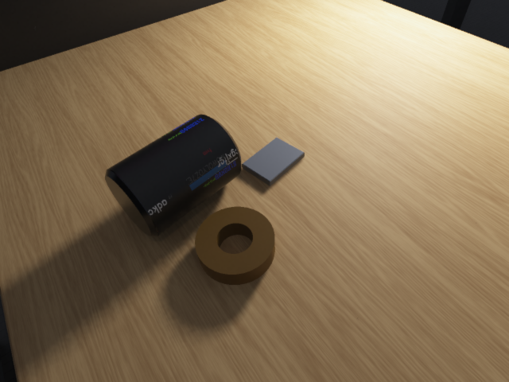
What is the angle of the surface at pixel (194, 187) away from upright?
16°.
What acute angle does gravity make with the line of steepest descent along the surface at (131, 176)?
77°.
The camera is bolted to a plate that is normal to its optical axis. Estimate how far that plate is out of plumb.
49°.
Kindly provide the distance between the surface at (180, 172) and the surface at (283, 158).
12.9 centimetres.
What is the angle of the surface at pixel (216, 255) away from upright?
90°.
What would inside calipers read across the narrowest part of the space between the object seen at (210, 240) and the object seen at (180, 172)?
1.6 centimetres.
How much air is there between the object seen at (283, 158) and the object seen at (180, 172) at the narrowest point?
1.5 centimetres.
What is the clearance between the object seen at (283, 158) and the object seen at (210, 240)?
4.7 centimetres.
